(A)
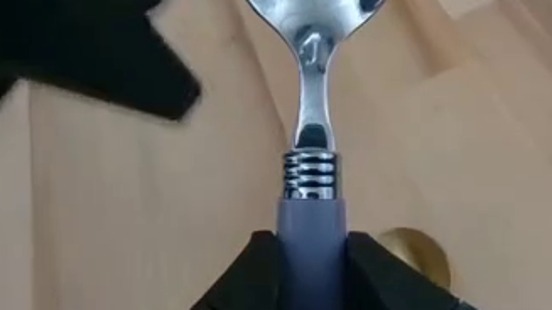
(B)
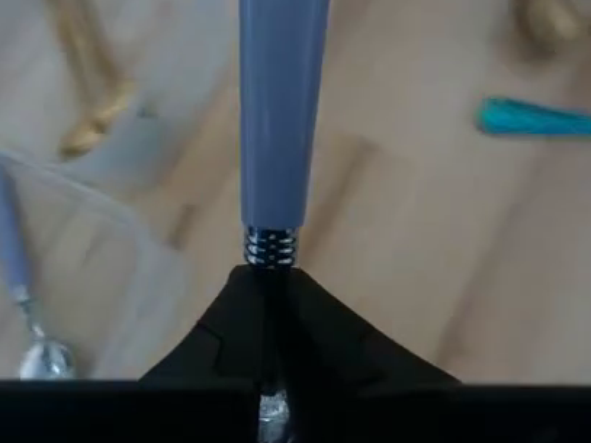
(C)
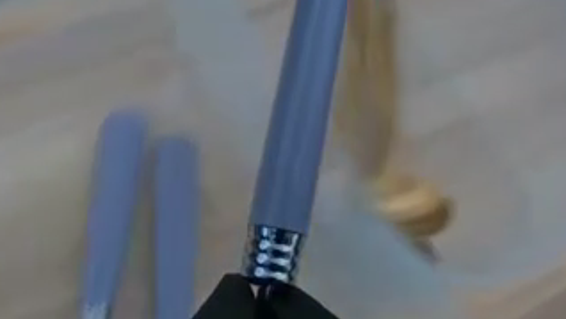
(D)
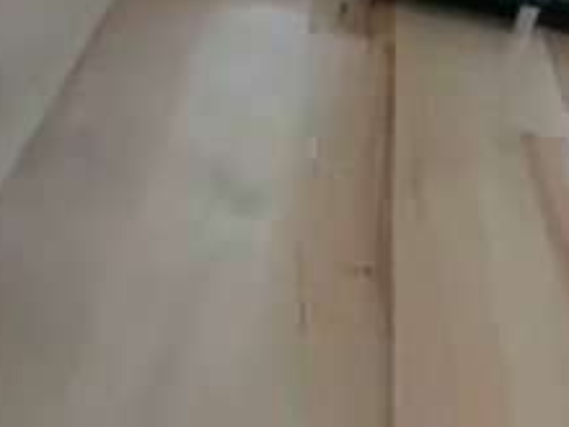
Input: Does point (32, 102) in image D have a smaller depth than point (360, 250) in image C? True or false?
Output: false
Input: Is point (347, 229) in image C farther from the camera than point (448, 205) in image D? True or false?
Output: false
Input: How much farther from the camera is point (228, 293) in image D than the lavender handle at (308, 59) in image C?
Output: 19.0 centimetres
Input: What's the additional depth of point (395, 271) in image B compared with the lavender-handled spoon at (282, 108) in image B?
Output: around 15.5 centimetres
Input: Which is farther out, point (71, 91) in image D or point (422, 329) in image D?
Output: point (71, 91) in image D
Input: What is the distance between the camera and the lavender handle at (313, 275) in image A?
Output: around 9.8 centimetres
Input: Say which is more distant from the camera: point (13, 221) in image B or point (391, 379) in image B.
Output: point (13, 221) in image B
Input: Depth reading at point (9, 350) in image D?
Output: around 26.6 centimetres
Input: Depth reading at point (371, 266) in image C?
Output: around 24.4 centimetres
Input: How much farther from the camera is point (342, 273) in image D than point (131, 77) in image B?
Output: 4.6 centimetres
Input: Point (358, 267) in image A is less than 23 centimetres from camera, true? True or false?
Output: true
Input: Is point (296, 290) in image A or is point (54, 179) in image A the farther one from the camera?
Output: point (54, 179) in image A
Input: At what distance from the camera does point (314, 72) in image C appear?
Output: around 10.6 centimetres
